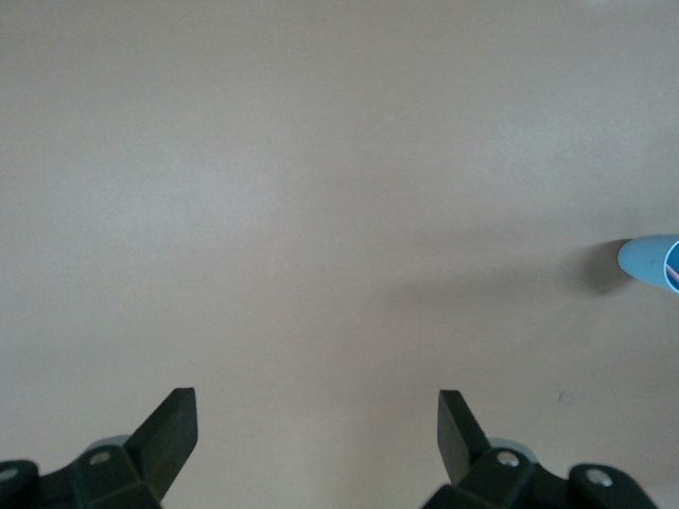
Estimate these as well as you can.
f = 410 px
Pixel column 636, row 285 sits 62.4 cm from the camera.
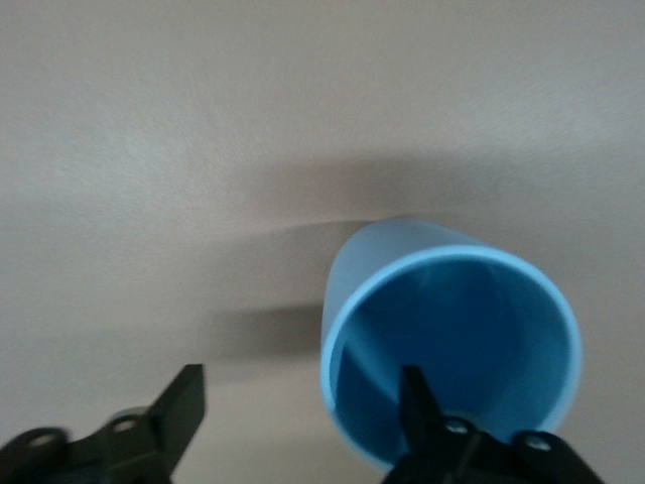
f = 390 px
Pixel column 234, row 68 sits 19.7 cm from the camera.
